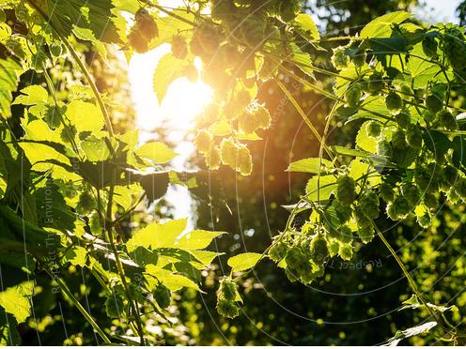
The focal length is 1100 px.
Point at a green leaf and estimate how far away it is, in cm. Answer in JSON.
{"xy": [158, 235], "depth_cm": 121.3}
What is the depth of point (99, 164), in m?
1.164
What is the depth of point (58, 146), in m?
1.242
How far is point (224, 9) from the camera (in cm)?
100.6
